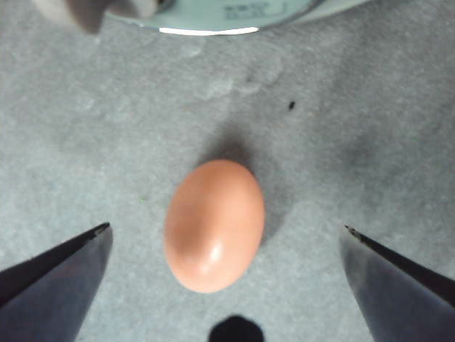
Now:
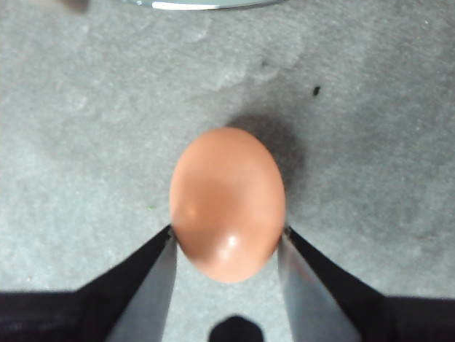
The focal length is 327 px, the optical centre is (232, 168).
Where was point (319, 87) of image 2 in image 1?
[294, 102]
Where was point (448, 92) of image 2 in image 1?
[405, 112]
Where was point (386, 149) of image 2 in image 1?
[349, 159]
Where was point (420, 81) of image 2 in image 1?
[380, 102]
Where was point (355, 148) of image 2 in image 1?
[323, 156]
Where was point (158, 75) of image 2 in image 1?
[157, 84]
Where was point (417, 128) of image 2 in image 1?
[377, 142]
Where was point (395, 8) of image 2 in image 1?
[361, 39]
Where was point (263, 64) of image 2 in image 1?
[248, 80]
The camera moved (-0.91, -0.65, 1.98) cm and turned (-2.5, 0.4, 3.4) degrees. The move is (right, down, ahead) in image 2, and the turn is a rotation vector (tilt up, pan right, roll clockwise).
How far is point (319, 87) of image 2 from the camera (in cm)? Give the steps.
Match in image 1: (294, 102)
Lens distortion: small
Corrected for the turn = (294, 102) rotated by (2.5, -0.4, -3.4) degrees = (288, 84)
Parallax in x = 288 - 319 = -31 px
Pixels from centre = 288 - 232 = 56 px
Depth = (focal length · move right - pixels from centre · move ahead) / parallax = (327 · (-0.91) - 56 · 1.98) / (-31) = (-297.57 - 110.88) / (-31) = -408.45 / (-31) = 13.2 cm
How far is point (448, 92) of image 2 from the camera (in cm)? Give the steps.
Match in image 1: (405, 112)
Lens distortion: small
Corrected for the turn = (405, 112) rotated by (2.5, -0.4, -3.4) degrees = (400, 87)
Parallax in x = 400 - 448 = -48 px
Pixels from centre = 400 - 232 = 168 px
Depth = (focal length · move right - pixels from centre · move ahead) / parallax = (327 · (-0.91) - 168 · 1.98) / (-48) = (-297.57 - 332.64) / (-48) = -630.21 / (-48) = 13.1 cm
